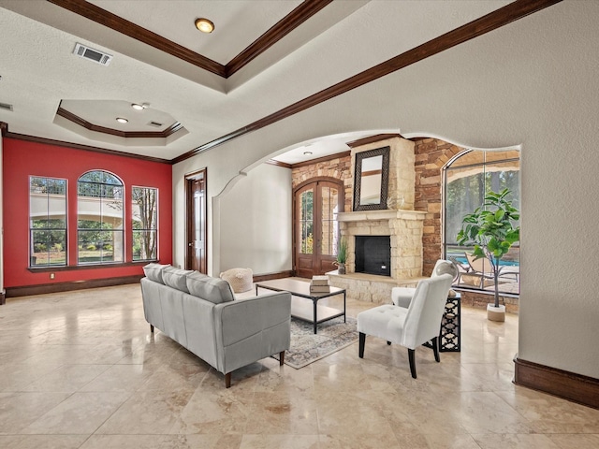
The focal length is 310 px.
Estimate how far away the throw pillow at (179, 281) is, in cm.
304.8
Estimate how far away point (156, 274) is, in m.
3.464
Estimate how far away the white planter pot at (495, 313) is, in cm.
413.3
